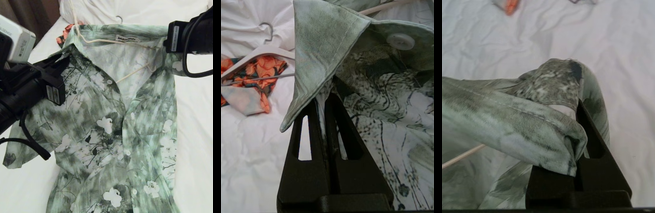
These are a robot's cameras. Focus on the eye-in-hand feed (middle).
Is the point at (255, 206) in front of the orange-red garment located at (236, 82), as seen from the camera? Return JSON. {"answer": true}
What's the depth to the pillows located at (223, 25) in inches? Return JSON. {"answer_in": 31.0}
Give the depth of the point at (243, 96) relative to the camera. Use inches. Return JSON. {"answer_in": 25.6}
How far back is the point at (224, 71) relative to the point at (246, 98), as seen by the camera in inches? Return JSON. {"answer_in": 6.0}
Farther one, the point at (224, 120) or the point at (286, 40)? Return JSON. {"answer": "point at (286, 40)"}
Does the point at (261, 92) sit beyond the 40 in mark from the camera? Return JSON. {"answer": false}
